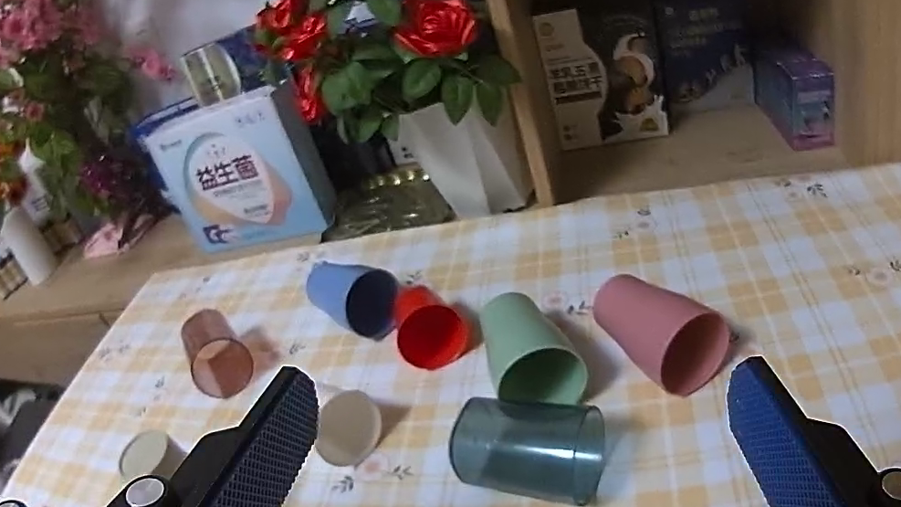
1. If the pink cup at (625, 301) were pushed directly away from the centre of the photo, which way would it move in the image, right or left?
right
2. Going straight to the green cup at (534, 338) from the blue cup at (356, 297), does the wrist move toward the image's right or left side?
right
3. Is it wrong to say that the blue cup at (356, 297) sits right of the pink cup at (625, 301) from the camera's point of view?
yes
